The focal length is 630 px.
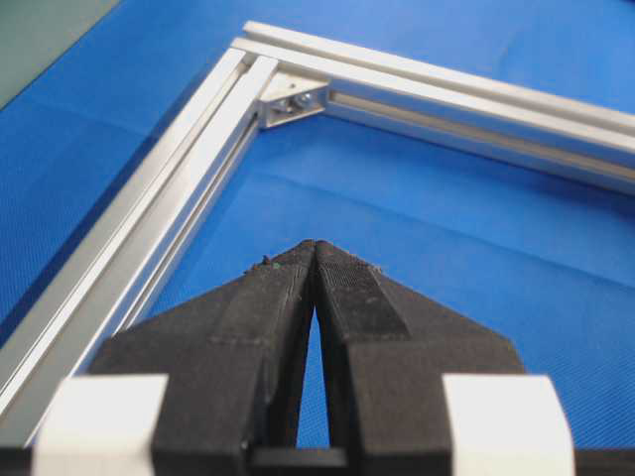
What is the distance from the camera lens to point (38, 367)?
9.25 inches

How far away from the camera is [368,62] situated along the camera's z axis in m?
0.344

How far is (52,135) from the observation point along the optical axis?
346 mm

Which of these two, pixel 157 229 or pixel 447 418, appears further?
pixel 157 229

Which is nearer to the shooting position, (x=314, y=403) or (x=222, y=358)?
(x=222, y=358)

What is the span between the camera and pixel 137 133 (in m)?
0.349

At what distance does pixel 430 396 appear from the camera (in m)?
0.068

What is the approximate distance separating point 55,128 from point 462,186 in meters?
0.224

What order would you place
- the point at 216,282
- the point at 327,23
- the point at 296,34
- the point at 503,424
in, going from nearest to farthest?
1. the point at 503,424
2. the point at 216,282
3. the point at 296,34
4. the point at 327,23

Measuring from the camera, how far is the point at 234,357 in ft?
0.245

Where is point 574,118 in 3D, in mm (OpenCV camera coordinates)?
(134, -58, 314)

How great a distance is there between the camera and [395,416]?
0.066 meters

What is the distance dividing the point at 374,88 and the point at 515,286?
126 mm

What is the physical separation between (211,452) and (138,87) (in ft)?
1.131

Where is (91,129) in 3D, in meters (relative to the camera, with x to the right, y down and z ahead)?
(-0.119, -0.058, 0.351)

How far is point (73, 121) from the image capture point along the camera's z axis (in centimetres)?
35.4

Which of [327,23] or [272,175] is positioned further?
[327,23]

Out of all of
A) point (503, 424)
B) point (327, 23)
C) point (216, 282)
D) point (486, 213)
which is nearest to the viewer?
point (503, 424)

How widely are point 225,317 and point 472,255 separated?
230 mm

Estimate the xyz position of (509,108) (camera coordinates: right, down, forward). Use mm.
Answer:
(102, -63, 318)

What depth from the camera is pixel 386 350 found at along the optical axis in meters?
0.076

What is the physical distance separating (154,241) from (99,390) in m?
0.203

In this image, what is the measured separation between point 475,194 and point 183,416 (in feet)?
0.924
